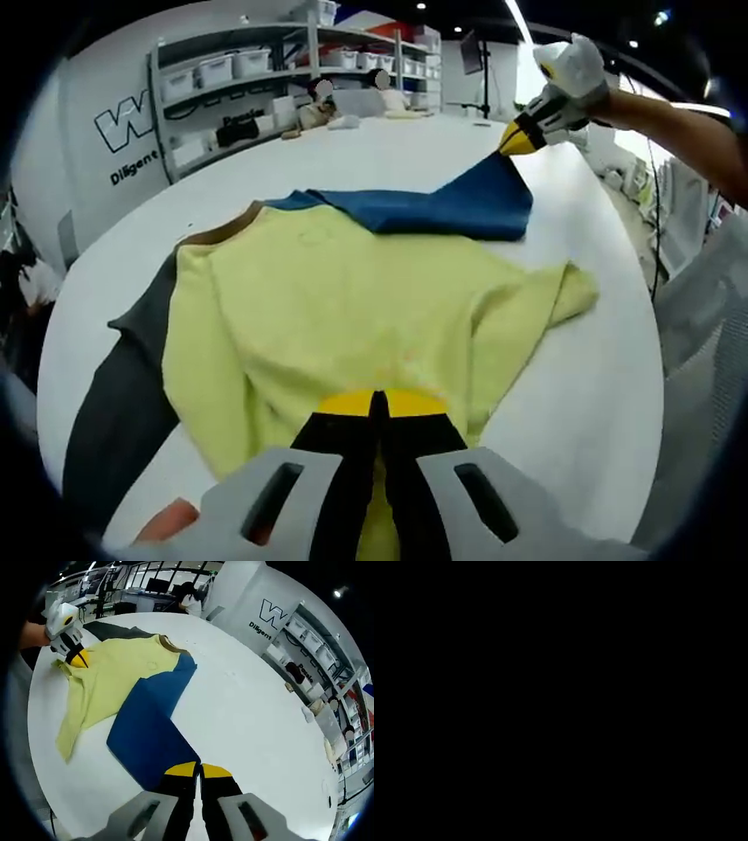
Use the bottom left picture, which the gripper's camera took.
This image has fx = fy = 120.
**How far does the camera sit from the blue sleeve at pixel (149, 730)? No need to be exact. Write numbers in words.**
Seventeen centimetres

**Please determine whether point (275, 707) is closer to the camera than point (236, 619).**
Yep

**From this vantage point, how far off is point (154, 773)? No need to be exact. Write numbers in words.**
Fourteen centimetres

